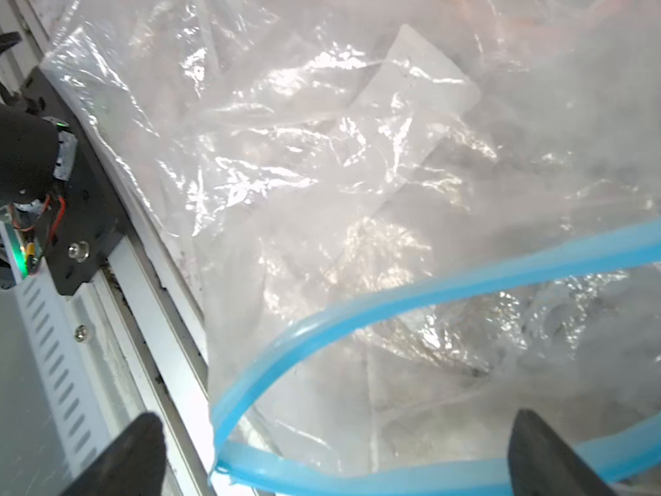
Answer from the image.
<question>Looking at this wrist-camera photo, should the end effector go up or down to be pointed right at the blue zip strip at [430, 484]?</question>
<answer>down</answer>
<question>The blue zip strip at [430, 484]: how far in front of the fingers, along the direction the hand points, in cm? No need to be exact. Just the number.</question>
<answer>4</answer>
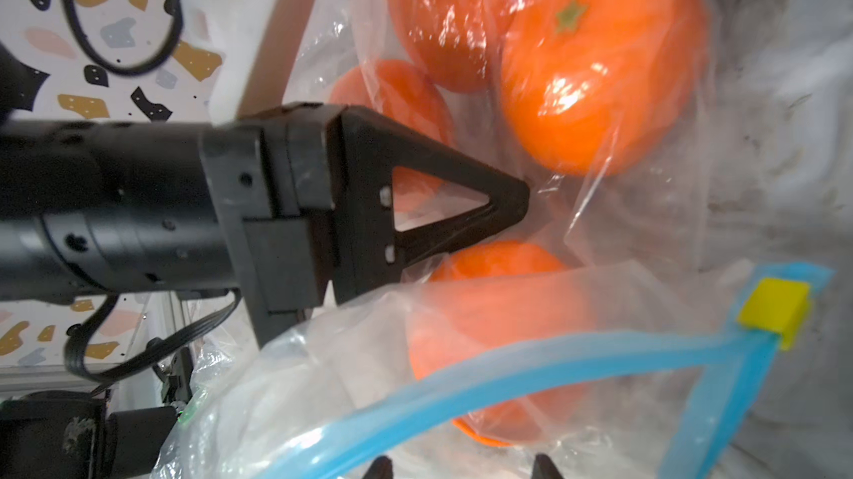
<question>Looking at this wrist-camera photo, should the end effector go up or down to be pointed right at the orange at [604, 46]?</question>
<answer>up</answer>
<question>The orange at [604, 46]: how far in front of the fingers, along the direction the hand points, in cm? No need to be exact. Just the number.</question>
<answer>6</answer>
